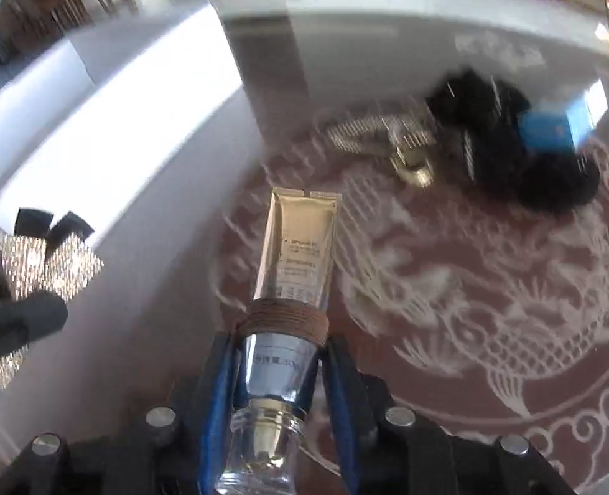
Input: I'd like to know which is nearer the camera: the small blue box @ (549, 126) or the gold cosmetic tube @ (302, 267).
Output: the gold cosmetic tube
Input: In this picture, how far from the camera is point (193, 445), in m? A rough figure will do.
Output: around 0.06 m
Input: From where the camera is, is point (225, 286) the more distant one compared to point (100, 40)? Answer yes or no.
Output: no
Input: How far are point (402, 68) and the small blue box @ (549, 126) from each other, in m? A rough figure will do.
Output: around 0.20 m
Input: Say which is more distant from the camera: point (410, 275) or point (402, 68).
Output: point (402, 68)
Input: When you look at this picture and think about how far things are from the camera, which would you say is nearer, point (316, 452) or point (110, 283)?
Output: point (316, 452)
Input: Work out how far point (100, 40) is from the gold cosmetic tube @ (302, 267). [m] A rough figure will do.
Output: around 0.48 m
